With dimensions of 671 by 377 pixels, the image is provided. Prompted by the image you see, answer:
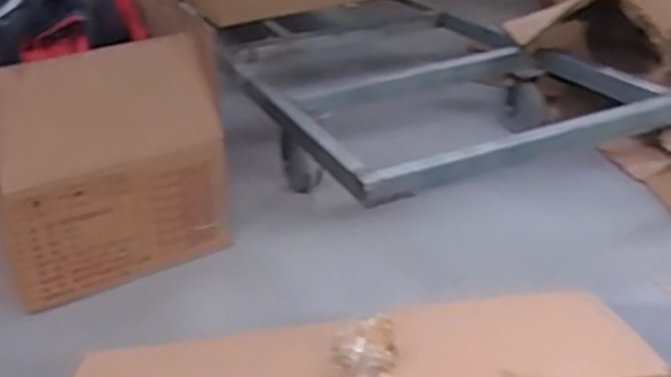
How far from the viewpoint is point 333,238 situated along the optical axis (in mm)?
1564

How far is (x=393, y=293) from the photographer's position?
158.0 cm

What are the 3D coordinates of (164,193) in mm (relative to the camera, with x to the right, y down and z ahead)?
(-324, 9, 1357)

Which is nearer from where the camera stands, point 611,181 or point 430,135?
point 611,181

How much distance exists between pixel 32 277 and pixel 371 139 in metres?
0.901

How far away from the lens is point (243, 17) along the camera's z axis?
207.8 centimetres

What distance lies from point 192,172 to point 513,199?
670 millimetres

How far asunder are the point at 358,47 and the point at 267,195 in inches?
24.47

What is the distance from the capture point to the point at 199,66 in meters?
1.325

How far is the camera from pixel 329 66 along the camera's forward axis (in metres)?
2.024

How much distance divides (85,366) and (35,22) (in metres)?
0.882

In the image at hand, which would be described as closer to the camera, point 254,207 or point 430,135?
point 254,207

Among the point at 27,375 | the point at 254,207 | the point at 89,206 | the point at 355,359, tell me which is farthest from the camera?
the point at 254,207

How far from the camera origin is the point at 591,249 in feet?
4.937

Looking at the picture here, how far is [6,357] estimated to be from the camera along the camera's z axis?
144.8 centimetres

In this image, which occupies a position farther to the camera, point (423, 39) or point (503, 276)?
point (423, 39)

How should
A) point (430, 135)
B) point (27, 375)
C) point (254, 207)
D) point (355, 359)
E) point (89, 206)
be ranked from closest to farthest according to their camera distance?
point (355, 359)
point (89, 206)
point (27, 375)
point (254, 207)
point (430, 135)

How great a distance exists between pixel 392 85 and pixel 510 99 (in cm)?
30.8

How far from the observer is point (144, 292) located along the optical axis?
147.4 cm

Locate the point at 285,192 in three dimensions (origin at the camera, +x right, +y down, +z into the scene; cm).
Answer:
(-11.4, 0.8, 165.2)

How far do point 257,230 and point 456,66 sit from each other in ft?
2.035

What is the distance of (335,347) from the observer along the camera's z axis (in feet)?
2.918

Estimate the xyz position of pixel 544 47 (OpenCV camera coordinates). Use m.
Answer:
(0.491, -0.331, 1.706)
